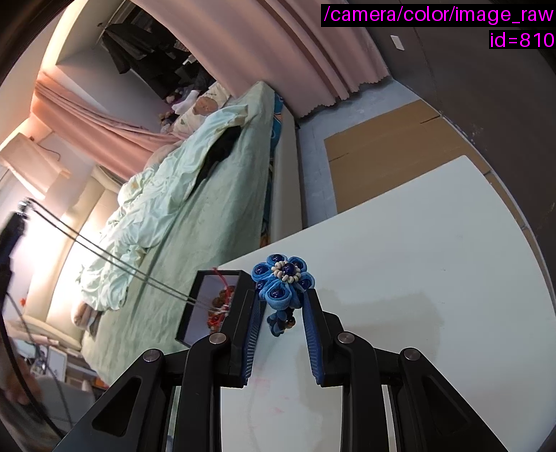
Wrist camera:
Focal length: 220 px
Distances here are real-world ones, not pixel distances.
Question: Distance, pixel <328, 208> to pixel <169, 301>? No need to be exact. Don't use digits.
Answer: Seven hundred sixteen millimetres.

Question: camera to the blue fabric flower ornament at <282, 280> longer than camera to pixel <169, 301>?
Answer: No.

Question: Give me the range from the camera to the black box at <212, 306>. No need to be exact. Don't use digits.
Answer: Three hundred seventeen millimetres.

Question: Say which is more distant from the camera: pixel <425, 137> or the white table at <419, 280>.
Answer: Pixel <425, 137>.

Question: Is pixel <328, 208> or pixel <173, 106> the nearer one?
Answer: Pixel <328, 208>.

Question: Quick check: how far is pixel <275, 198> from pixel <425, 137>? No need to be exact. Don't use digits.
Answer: Seven hundred forty-two millimetres.

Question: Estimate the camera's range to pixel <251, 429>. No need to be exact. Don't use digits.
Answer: One hundred seventy-six millimetres.

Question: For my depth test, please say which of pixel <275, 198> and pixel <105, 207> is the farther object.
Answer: Pixel <105, 207>.

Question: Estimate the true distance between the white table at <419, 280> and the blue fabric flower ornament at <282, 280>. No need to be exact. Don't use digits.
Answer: One hundred forty-five millimetres.

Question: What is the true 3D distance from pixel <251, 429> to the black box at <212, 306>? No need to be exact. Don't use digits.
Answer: One hundred ninety-five millimetres.

